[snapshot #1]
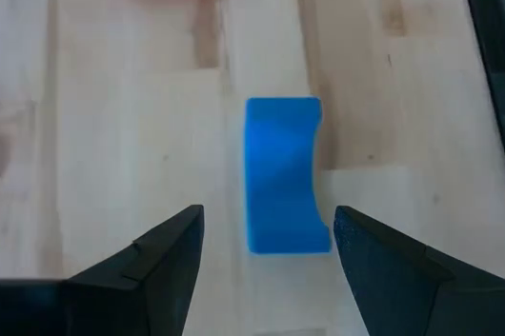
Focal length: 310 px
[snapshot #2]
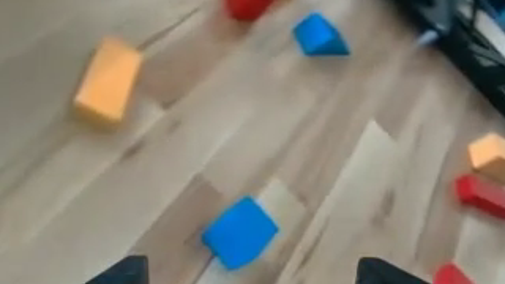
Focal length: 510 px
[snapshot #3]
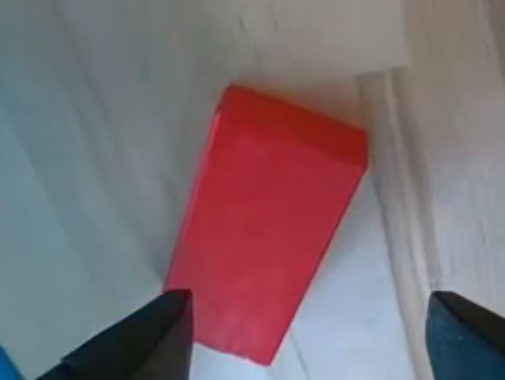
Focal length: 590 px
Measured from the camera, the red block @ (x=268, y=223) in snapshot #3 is 11.9cm away.
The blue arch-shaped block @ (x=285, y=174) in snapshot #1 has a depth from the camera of 13.0cm.
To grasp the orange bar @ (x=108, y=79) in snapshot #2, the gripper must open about 3.3cm.
